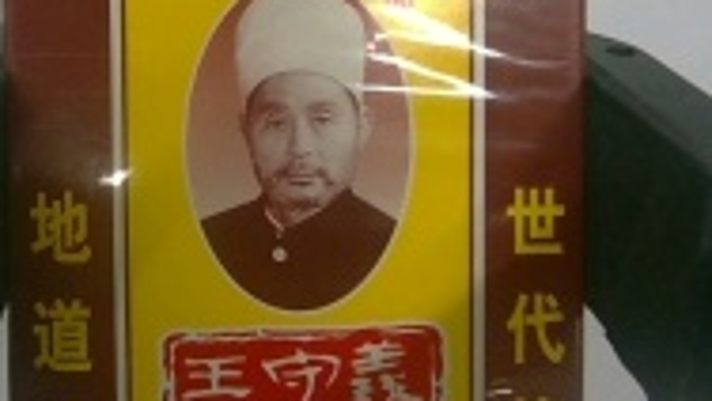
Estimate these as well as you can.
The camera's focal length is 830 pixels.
<question>I want to know how far the small box @ 293,221 is from the camera.</question>
<answer>92 mm</answer>
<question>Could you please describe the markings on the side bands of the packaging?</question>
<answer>The dark reddish-brown side bands carry yellow Chinese characters arranged vertically.</answer>
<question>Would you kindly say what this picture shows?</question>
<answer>It shows a close-up of a shiny package with Chinese writing and an oval portrait of a bearded man in a tall pale hat, with a dark object behind it on the right.</answer>
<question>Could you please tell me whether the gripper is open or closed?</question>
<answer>It can't be clearly determined.</answer>
